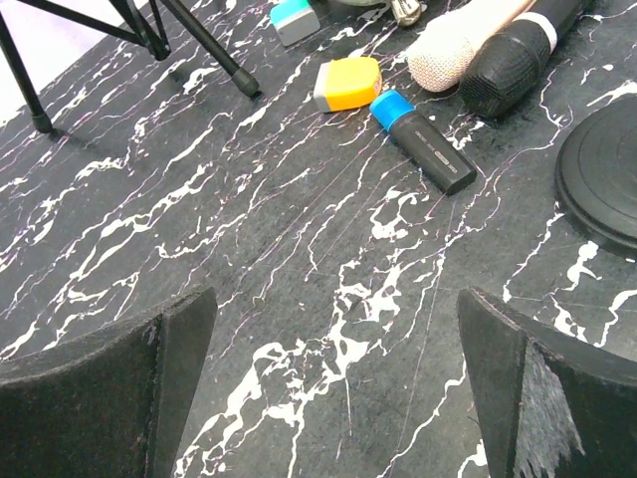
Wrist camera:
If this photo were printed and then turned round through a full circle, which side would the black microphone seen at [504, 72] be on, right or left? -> right
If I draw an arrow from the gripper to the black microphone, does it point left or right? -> right
